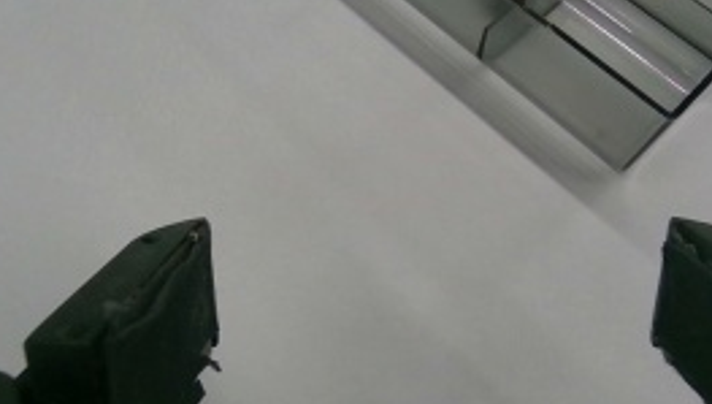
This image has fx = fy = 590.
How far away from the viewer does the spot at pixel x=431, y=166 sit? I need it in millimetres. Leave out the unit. 196
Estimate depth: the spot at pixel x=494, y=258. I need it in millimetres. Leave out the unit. 183
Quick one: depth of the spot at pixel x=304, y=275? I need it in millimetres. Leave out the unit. 182
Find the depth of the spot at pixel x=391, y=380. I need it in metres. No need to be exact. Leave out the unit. 0.17
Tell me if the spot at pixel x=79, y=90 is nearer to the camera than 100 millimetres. no
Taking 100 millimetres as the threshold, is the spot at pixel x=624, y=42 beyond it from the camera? yes
